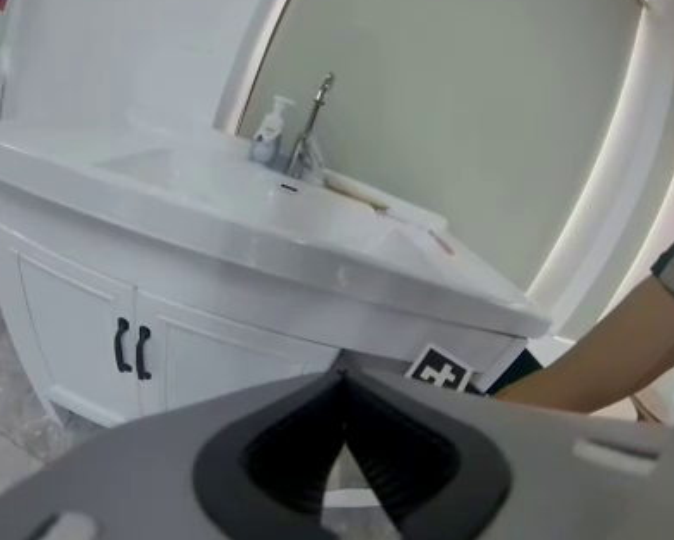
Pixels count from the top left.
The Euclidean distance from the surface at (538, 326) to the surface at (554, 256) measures 105.2 cm.
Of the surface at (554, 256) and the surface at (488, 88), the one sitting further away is the surface at (554, 256).
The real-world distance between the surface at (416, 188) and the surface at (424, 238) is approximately 30.0 cm.
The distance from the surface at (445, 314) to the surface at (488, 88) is 92.3 cm.
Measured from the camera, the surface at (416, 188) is 90.4 cm away.
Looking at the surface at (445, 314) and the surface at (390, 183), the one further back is the surface at (390, 183).
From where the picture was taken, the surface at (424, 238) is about 69.7 cm away.
